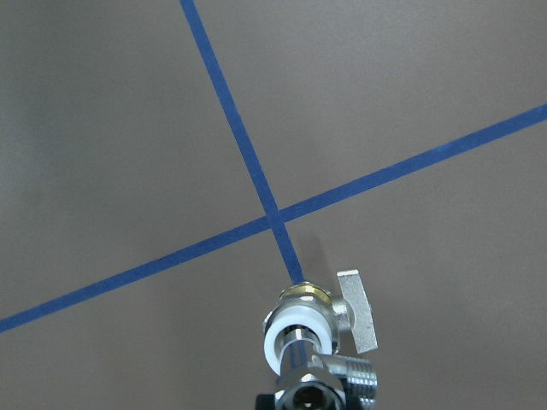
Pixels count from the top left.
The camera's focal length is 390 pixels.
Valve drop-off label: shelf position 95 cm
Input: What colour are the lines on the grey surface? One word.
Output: Blue
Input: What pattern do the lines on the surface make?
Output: A cross of straight lines
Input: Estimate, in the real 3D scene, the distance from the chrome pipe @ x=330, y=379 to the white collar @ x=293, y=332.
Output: approx 5.7 centimeters
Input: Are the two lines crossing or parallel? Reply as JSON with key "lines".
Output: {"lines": "crossing"}
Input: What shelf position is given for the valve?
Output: The valve's shelf position is 95 cm.
